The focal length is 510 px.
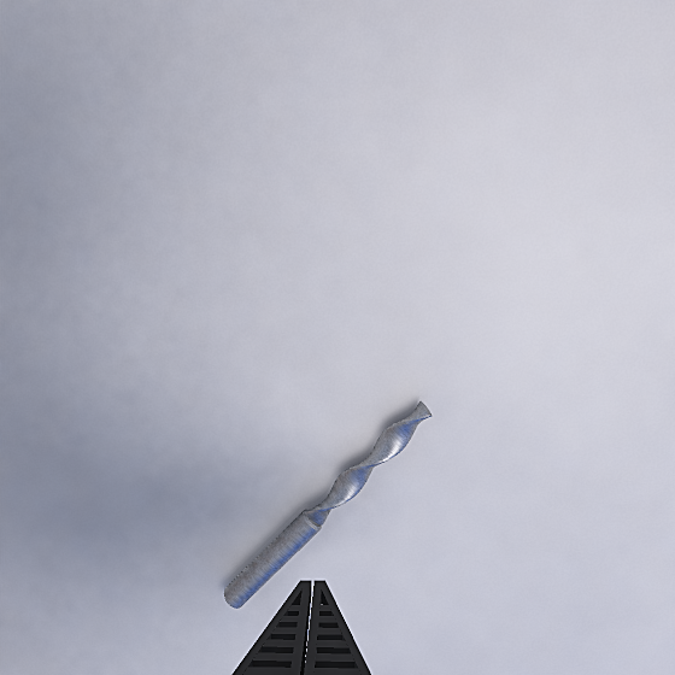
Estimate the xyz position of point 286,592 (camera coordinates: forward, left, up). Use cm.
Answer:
(21.6, 2.2, -10.8)

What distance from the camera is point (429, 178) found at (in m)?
0.175

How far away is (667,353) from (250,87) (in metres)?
0.175

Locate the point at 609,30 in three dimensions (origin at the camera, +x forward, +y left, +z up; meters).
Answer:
(0.163, -0.087, 0.098)

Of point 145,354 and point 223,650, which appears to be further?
point 223,650

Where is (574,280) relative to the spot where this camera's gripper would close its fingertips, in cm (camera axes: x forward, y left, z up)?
(4.0, -9.1, 8.9)

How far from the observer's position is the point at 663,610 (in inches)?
8.33

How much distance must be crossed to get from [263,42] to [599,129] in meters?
0.115

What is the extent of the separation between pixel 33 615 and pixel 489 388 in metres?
0.219

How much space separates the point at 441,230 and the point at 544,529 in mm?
126

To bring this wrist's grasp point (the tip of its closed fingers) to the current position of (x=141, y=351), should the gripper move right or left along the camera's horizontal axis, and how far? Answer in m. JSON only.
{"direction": "left", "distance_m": 0.068}

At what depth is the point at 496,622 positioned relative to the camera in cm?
21.6

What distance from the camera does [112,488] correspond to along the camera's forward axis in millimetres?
208

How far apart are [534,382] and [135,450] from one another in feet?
0.516

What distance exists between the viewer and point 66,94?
173 millimetres

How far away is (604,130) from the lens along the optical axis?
0.557 feet

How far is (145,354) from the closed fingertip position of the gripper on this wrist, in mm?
105

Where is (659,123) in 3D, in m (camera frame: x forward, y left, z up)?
(0.169, -0.107, 0.071)

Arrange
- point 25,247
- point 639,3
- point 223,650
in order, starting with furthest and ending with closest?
point 223,650 → point 25,247 → point 639,3

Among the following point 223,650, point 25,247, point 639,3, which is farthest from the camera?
point 223,650

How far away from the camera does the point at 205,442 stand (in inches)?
7.94

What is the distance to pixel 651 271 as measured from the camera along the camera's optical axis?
180 millimetres

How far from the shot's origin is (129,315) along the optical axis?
0.625 feet

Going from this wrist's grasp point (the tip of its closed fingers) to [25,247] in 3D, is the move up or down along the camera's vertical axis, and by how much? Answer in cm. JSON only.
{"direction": "up", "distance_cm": 10.2}
